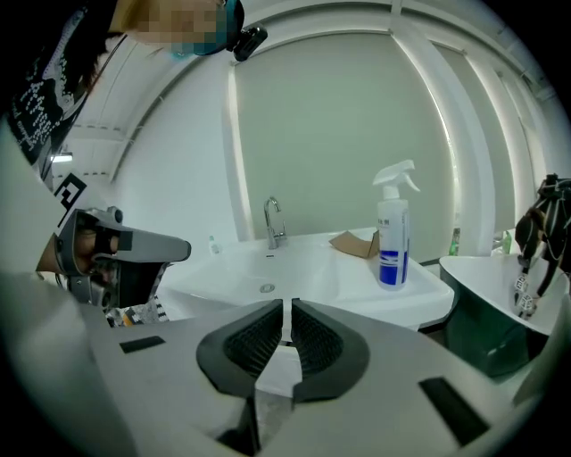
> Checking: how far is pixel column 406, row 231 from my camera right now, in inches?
Approx. 7.9 in.
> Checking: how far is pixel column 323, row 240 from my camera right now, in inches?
Approx. 25.3 in.
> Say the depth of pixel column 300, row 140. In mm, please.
Approx. 773 mm.
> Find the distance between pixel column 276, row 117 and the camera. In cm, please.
Approx. 77.8 cm.
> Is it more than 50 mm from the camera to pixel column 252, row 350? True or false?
True.
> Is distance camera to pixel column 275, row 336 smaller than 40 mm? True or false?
False.
